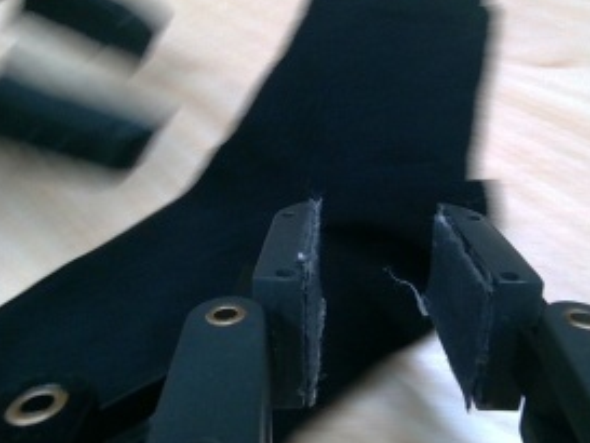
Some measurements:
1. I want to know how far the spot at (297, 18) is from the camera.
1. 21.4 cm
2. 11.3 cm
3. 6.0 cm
1
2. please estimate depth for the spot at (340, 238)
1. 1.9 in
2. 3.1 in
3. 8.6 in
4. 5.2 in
4
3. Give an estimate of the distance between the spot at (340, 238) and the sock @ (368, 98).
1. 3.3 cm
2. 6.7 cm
2
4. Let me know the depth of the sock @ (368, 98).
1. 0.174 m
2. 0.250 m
1
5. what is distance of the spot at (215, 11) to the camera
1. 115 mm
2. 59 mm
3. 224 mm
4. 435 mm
3
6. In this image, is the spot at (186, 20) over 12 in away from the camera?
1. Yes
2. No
2
